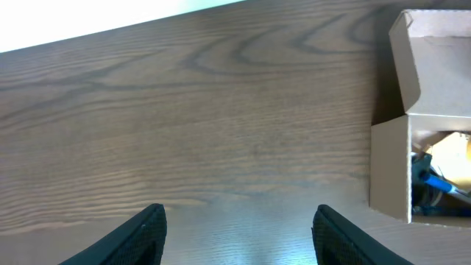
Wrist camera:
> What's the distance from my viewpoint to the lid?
around 345 mm
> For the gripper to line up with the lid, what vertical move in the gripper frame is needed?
up: 52 mm
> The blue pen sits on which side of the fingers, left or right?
right
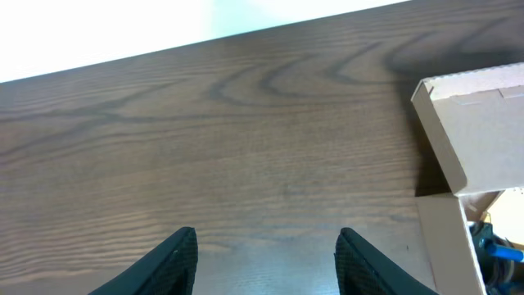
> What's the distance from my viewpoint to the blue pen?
around 351 mm
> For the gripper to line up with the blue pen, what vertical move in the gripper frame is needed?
down: 205 mm
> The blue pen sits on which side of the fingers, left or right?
right
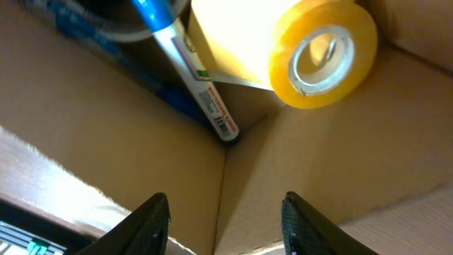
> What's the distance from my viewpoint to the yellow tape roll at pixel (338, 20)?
around 129 mm
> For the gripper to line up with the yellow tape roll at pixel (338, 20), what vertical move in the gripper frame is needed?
up: 72 mm
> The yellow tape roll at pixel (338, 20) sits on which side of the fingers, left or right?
right
